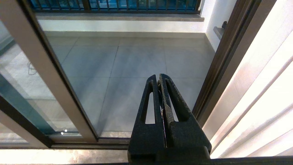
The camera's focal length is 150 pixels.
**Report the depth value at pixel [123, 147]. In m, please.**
1.069

